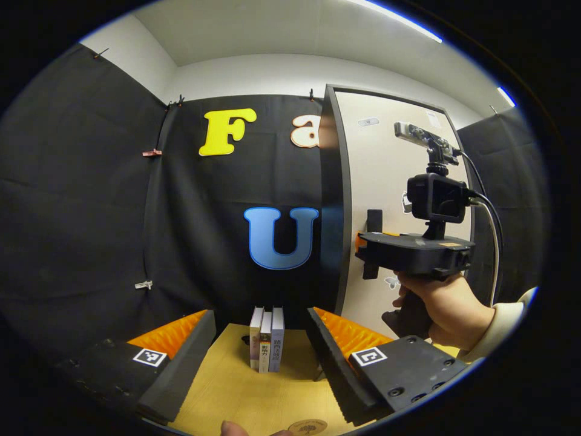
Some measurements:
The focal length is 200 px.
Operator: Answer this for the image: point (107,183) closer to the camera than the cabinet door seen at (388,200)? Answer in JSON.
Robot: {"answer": false}
